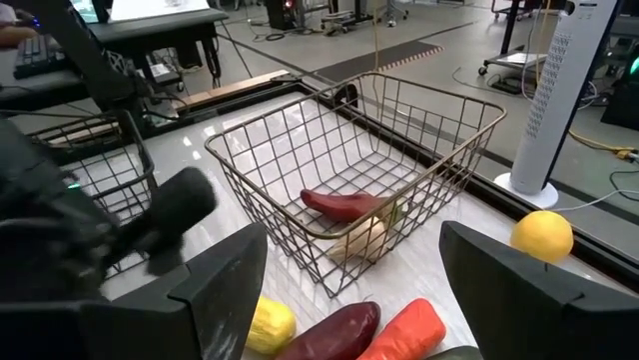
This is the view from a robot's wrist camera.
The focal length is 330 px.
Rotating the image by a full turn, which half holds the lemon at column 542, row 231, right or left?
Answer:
right
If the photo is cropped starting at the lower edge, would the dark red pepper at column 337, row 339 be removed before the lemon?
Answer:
yes
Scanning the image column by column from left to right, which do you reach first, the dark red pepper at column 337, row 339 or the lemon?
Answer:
the dark red pepper
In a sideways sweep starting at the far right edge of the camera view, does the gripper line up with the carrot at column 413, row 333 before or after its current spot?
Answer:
before
